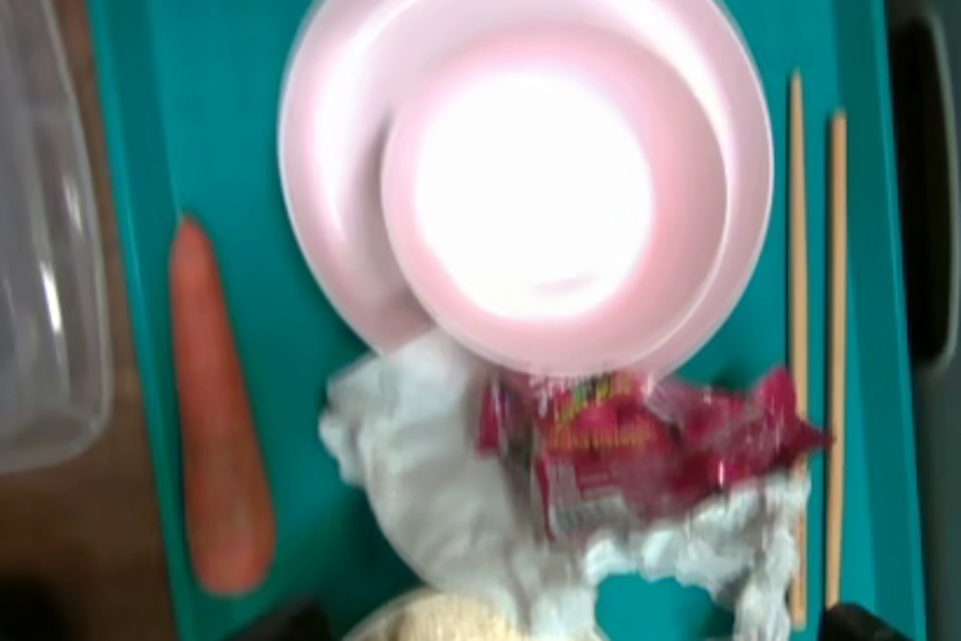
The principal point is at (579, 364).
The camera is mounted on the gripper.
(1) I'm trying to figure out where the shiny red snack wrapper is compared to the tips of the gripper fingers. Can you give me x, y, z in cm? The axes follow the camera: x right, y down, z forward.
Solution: (2.0, -0.4, 18.9)
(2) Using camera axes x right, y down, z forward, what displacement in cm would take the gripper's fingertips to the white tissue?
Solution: (-5.9, -2.2, 17.0)
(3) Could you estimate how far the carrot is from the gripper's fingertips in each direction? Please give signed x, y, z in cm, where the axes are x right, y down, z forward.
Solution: (-11.6, 1.5, 15.9)
